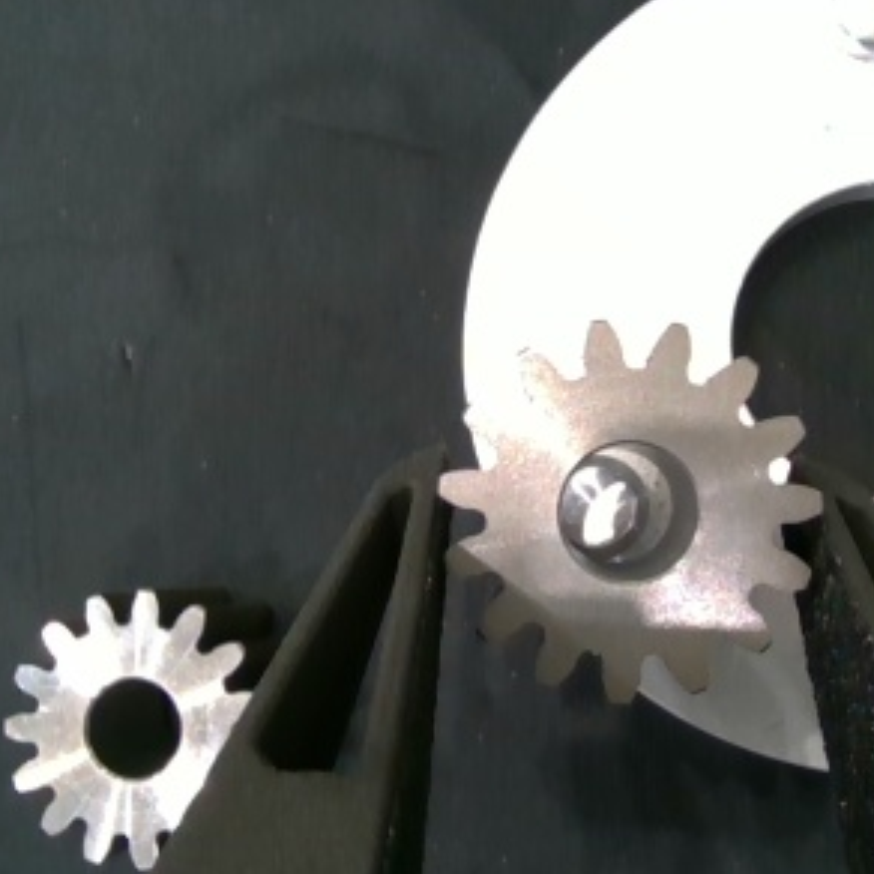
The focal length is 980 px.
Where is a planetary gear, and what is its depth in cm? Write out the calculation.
Location: (133, 659)
Opposite edges: (47, 830), (177, 618)
Span in the image = √((177 − 47)² + (830 − 618)²) = 249 px
True span ≈ 3.8 cm
Distance from the camera = focal length × true span / span in the image = 980 × 3.8 / 249 = 15.0 cm
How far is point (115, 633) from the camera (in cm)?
15.0
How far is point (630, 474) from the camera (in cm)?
10.6
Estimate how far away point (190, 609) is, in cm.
14.9
